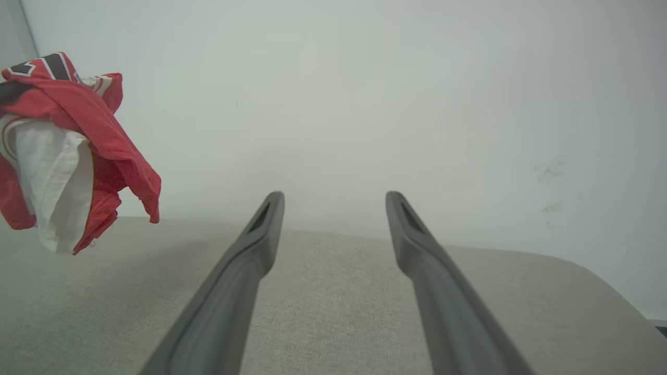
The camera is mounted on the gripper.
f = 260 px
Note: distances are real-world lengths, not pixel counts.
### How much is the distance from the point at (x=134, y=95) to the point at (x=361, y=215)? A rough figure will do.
I'd say 71 cm.

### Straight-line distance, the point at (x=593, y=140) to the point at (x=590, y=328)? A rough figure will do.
Around 41 cm.

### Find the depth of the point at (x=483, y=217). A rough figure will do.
Estimated at 61 cm.

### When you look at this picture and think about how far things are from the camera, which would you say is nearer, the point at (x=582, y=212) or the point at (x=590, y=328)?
The point at (x=590, y=328) is closest.

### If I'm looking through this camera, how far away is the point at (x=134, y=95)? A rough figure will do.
It's 70 cm away.

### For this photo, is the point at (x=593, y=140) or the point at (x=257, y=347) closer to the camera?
Looks like the point at (x=257, y=347).

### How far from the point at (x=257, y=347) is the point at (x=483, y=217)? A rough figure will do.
That's roughly 56 cm.

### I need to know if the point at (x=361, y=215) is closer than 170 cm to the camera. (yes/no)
Yes

